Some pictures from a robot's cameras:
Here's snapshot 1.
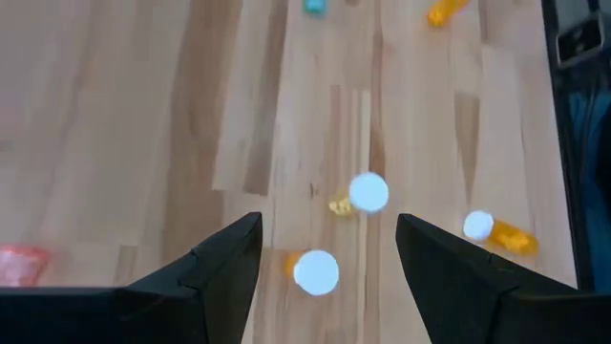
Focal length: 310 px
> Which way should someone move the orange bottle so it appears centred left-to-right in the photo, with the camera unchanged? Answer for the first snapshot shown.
left
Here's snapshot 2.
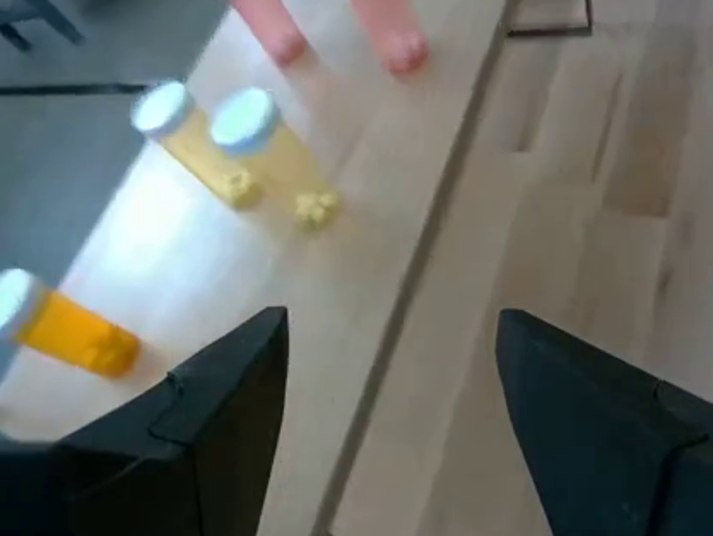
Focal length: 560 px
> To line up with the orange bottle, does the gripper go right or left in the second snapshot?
left
